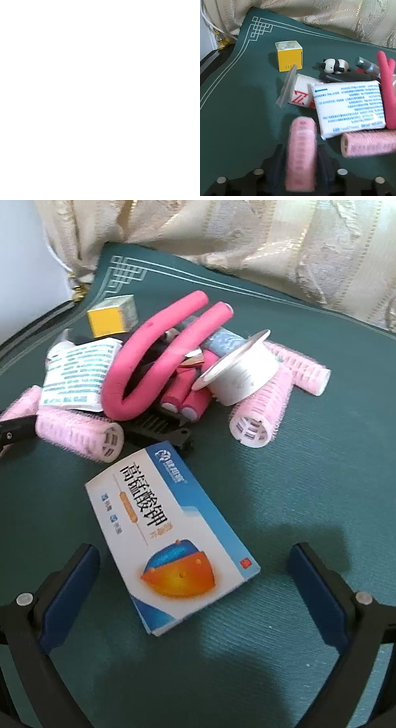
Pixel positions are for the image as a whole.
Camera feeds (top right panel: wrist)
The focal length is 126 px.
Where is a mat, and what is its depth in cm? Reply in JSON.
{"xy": [221, 115], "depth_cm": 16.1}
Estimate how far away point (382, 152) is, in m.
0.109
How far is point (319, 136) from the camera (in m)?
0.142
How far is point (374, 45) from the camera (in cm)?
36.7
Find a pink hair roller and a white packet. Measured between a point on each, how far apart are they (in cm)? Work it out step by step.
Pink hair roller: pixel (301, 154), depth ≈ 10.3 cm
White packet: pixel (347, 107), depth ≈ 11.7 cm
Gap across the image ≈ 6.1 cm
Depth gap = 11.7 − 10.3 = 1.4 cm
Total distance = √(gap across the image² + depth gap²) = √(6.1² + 1.4²) = 6.3 cm
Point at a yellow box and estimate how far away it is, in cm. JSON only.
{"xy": [289, 55], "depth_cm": 20.4}
